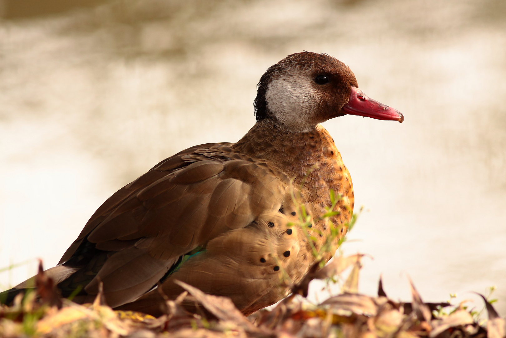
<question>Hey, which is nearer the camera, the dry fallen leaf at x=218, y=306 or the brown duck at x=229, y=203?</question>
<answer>The nearer one is the dry fallen leaf.</answer>
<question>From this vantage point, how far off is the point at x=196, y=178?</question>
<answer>Close to 54.1 cm.</answer>
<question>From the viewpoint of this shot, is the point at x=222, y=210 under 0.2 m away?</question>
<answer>No.</answer>
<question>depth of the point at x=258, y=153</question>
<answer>About 58.7 cm.</answer>
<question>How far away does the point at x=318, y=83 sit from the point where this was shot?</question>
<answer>Looks like 61.0 cm.</answer>
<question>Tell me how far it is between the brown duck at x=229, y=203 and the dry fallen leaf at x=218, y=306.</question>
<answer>My estimate is 13.4 cm.</answer>
